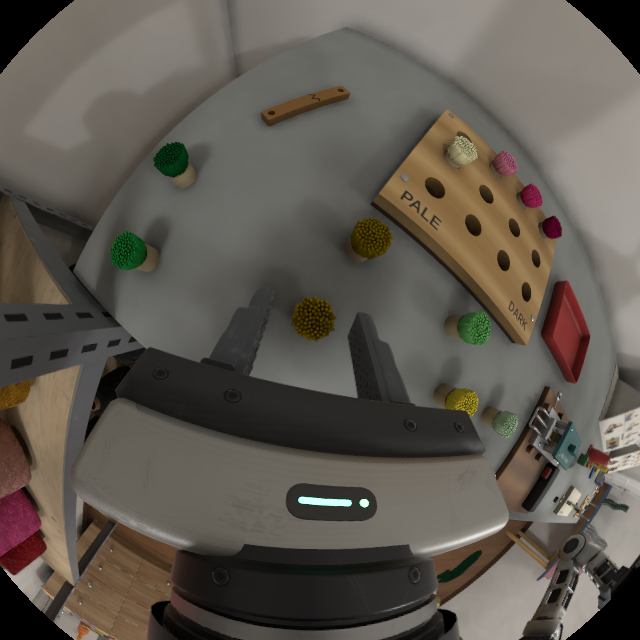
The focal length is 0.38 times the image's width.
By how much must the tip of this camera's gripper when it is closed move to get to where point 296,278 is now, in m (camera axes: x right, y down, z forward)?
(-0.014, -0.029, 0.039)

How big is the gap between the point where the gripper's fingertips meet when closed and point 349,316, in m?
0.05

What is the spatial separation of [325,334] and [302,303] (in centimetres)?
2.4

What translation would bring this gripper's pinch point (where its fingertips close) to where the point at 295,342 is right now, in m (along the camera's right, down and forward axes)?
(-0.015, 0.022, 0.041)

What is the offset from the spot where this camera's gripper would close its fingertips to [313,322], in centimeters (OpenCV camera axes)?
(0.1, 0.5, -0.3)

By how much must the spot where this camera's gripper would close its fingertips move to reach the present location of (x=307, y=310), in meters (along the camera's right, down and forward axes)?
(-0.003, -0.002, 0.000)

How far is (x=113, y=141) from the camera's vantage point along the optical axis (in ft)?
0.89

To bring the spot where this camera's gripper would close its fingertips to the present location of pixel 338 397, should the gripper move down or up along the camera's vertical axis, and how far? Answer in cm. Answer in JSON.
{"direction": "down", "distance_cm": 2.6}

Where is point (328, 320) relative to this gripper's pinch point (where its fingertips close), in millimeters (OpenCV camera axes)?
(10, 4, 0)

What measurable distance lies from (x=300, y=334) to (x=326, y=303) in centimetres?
2.5

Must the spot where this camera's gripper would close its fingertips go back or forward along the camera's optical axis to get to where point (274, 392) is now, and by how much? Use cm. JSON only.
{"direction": "back", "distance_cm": 9.1}

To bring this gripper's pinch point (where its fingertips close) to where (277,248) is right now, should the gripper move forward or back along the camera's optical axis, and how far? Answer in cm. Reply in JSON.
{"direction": "forward", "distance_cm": 3.6}

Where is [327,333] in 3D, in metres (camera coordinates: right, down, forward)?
(0.005, 0.009, 0.154)

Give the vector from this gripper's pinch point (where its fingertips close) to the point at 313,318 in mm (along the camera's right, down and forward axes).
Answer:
(1, 3, -3)

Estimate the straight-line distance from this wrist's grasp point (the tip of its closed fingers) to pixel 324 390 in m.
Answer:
0.08

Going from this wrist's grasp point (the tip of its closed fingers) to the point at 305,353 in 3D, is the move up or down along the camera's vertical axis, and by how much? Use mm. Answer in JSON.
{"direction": "down", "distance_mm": 31}

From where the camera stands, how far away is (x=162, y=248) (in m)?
0.17

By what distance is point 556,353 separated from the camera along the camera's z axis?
22.9 cm

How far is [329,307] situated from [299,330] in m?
0.02

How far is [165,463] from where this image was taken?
0.04 m
